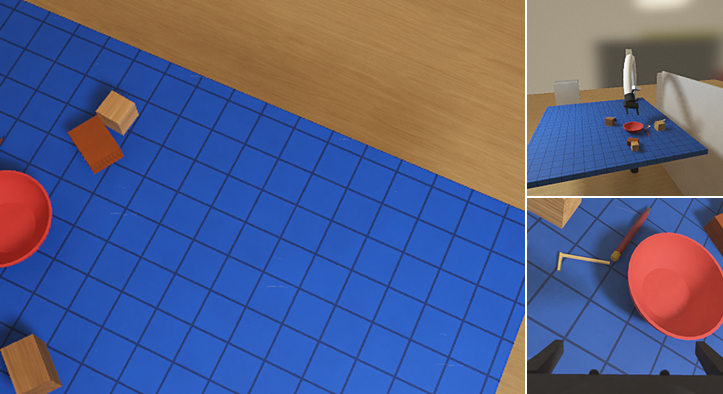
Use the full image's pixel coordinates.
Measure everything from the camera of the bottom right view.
what is distance between the bowl located at (678, 286) and the pen located at (630, 235)
I need it in inches. A rough figure will do.
They're about 3 in apart.

the depth at the pen located at (630, 235) in inches? A rough figure will do.
It's roughly 10 in from the lens.

Estimate how far the hex key located at (578, 258) lies from the spot at (693, 319) in the physical scene. I need it in inches. A rough figure will do.
Just about 6 in.

Which has the lower depth value, the bowl located at (678, 286) or the spot at (586, 304)?
The nearer one is the spot at (586, 304).

How much distance lies between the spot at (588, 233) and the spot at (545, 220), point to point in inches? A rough figure will do.
I get 2 in.

Report the depth value at the hex key located at (578, 258). I need it in inches. A rough figure will do.
Estimated at 9 in.

how far apart the spot at (623, 273) and the spot at (614, 209)
I need it in inches. A rough figure will do.
Best guess: 4 in.

